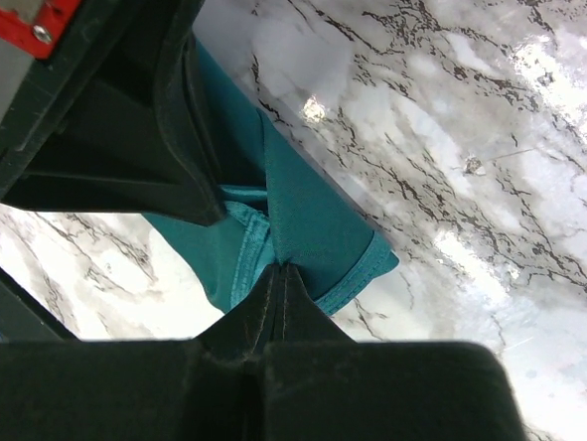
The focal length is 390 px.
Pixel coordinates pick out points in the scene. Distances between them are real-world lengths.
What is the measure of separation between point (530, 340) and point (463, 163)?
8.3 centimetres

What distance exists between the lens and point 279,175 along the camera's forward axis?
0.494 feet

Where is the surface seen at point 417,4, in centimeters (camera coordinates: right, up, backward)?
(4.1, 7.2, -12.8)

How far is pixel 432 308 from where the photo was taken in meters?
0.173

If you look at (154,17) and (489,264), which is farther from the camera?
(489,264)

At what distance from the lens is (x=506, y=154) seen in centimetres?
13.7

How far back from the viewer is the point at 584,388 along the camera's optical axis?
0.163 m

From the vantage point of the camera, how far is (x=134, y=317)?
251 millimetres

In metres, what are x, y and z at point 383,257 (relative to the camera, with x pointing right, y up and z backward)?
(0.037, -0.015, -0.158)

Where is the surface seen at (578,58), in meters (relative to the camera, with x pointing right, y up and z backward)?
(0.089, 0.050, -0.119)

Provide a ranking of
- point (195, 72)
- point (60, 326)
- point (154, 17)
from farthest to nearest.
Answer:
point (60, 326)
point (195, 72)
point (154, 17)

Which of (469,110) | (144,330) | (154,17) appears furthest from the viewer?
(144,330)

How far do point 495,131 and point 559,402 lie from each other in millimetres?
127

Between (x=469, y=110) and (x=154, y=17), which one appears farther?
(x=469, y=110)

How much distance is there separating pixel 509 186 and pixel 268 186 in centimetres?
8.9

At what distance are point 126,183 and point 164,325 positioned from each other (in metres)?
0.136

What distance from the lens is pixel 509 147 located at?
136mm

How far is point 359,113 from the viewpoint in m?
0.149

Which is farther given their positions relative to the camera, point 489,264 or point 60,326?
point 60,326

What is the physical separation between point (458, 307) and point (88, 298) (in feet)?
0.749

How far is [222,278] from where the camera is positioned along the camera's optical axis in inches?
7.31

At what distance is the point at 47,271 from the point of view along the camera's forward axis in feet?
0.866

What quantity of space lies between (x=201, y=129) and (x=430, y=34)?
0.083m
